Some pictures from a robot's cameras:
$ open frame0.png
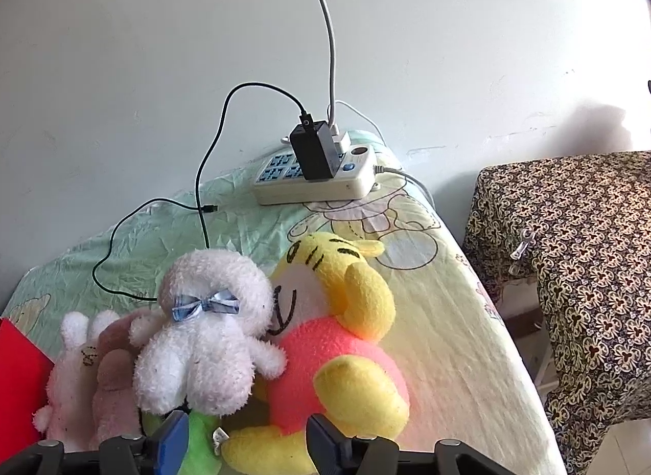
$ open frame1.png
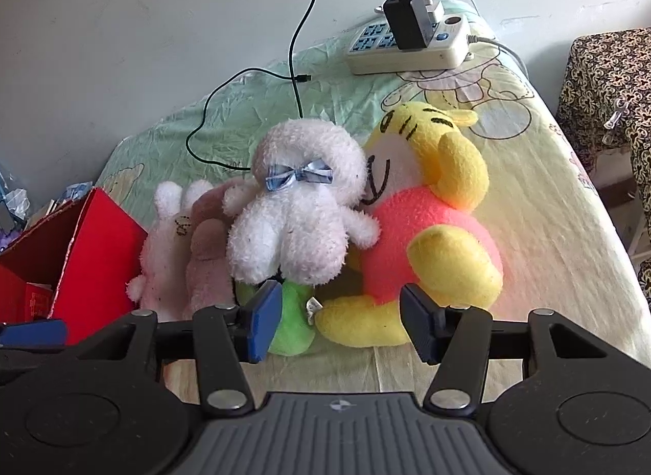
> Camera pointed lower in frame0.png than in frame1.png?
no
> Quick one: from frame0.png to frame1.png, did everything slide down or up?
up
